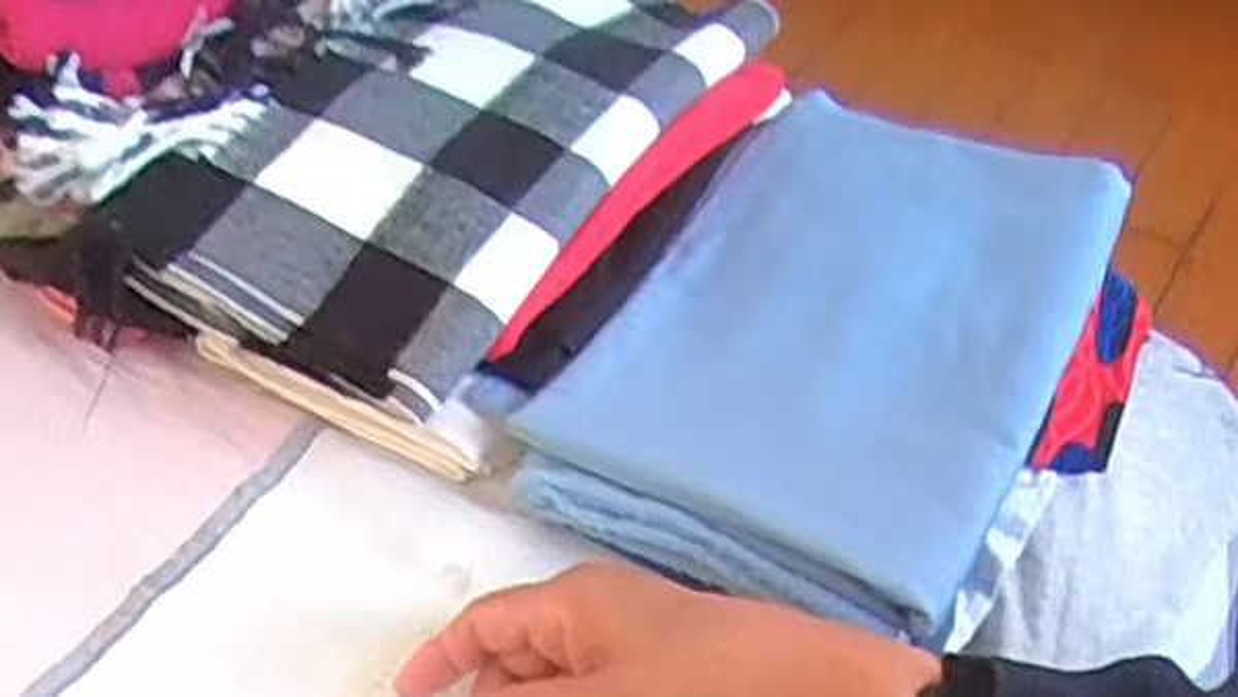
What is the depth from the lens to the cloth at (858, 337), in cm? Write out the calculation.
Opposite edges: (930, 131), (727, 590)
True span across the view ≈ 23.3 cm
Span in the image = √((930 - 727)² + (590 - 131)²) = 502 px
Focal length ≈ 1260 px
Distance = focal length · true span / span in the image = 1260 · 23.3 / 502 = 58.5 cm
